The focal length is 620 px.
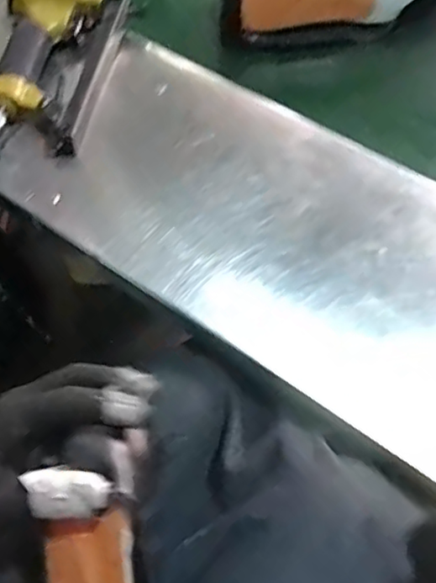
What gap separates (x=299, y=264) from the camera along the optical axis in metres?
0.533

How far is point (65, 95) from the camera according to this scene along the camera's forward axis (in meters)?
0.608

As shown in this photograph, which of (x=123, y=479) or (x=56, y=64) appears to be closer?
(x=123, y=479)

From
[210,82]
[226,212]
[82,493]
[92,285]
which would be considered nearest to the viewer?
[82,493]

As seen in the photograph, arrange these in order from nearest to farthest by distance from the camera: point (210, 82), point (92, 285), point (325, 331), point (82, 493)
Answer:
point (82, 493), point (325, 331), point (210, 82), point (92, 285)

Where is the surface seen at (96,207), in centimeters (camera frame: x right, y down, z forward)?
(-11.2, -7.6, 56.4)

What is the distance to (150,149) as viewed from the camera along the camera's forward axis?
0.590 m

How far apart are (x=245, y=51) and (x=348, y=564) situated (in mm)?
522

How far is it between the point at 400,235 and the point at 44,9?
1.331 feet

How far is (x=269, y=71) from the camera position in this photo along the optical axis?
2.286 feet

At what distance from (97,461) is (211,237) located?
263 mm

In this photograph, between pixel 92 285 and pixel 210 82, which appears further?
pixel 92 285

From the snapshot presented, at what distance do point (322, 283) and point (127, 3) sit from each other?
0.353 meters

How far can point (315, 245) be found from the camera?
0.542 m

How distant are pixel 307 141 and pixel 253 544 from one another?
0.357 meters

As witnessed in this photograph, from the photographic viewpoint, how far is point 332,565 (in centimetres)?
41.7

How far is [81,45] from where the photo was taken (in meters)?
0.642

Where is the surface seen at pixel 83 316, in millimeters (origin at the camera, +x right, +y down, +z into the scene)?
(-199, 38, 897)

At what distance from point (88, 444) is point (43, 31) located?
462 mm

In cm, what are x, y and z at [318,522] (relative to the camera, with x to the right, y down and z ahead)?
(6.8, 15.8, 42.1)

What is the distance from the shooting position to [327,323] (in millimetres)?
507

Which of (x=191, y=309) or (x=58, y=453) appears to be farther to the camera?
(x=191, y=309)

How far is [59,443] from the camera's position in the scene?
337mm
